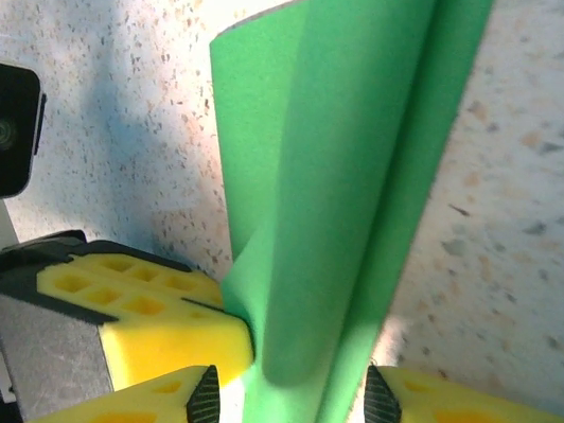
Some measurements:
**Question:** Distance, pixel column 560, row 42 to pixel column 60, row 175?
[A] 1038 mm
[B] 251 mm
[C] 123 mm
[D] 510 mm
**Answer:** B

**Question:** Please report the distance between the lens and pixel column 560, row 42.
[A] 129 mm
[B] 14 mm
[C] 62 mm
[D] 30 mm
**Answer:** C

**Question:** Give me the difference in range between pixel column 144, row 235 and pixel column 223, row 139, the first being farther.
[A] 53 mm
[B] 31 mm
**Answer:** A

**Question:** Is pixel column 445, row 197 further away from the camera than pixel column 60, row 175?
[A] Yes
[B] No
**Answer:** B

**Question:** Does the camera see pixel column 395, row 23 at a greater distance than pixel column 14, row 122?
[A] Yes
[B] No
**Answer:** B

